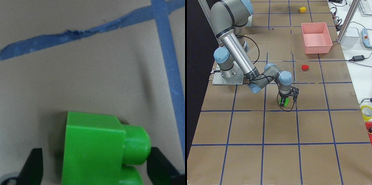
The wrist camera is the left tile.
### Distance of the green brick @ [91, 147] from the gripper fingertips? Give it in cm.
~4 cm.

